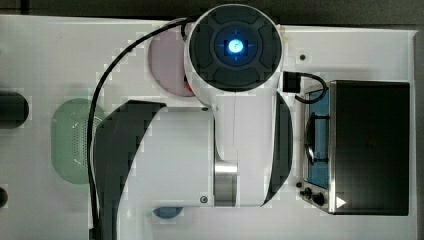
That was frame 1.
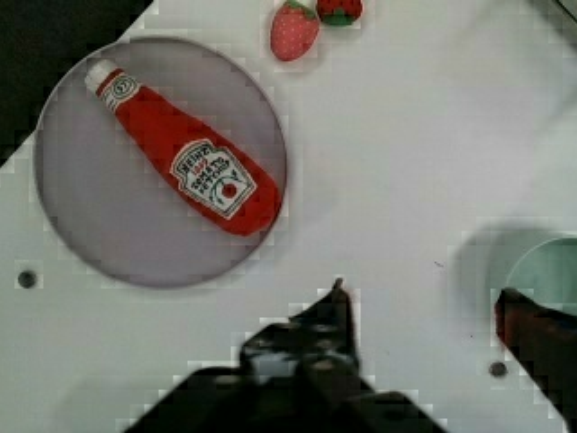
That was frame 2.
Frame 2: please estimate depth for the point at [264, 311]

583 mm

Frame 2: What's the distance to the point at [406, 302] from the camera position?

578 mm

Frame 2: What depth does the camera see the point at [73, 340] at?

587 mm

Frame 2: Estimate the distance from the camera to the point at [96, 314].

586 mm

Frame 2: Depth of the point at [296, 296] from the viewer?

582 mm

